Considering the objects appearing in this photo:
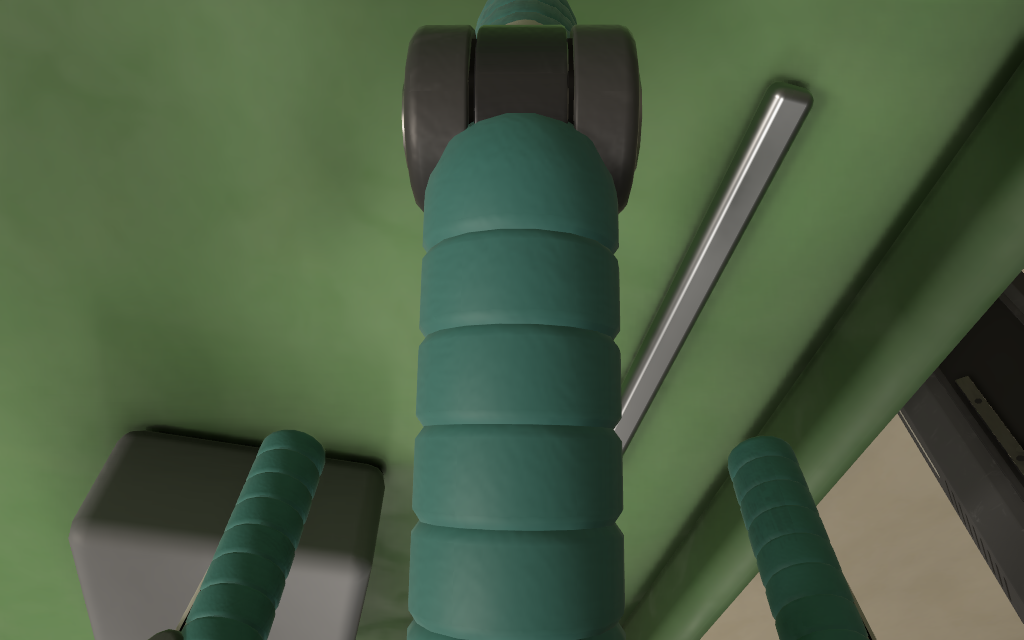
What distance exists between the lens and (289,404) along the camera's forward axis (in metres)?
0.254

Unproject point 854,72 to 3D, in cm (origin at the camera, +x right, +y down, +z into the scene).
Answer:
(8.8, -6.4, 17.8)

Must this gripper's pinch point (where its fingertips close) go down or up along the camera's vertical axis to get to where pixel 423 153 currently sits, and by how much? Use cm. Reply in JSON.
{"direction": "up", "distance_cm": 1.6}

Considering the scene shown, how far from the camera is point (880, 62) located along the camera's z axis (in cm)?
17.7

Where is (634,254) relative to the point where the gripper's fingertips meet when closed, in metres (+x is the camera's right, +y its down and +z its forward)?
(0.035, -0.025, 0.081)

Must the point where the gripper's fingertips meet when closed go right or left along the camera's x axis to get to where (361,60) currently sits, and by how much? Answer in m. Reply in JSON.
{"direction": "left", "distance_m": 0.041}

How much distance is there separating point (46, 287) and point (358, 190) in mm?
109

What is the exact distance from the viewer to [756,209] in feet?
0.643

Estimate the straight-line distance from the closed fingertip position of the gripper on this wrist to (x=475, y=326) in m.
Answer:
0.091

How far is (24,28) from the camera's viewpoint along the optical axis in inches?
6.69

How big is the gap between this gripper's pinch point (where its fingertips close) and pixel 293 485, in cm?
5.4

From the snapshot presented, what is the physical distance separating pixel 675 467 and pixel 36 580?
0.302 m

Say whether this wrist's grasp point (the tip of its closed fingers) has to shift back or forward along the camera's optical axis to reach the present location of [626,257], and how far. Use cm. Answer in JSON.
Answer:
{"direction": "forward", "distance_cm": 8.1}

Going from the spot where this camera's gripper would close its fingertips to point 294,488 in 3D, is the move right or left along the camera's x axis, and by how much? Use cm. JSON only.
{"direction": "left", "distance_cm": 4.6}

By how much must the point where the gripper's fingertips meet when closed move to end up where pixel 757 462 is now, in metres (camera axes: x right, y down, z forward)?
(0.047, 0.024, 0.006)

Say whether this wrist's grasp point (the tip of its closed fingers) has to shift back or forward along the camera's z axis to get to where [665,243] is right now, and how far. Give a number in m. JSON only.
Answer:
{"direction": "forward", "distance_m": 0.078}

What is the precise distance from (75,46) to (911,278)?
0.229m

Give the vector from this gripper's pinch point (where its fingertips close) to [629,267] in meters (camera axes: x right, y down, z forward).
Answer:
(0.034, -0.021, 0.084)

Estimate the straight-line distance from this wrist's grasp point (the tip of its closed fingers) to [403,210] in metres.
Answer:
0.087

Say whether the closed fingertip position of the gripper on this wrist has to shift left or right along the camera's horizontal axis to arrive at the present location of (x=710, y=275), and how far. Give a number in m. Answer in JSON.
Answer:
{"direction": "right", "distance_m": 0.057}
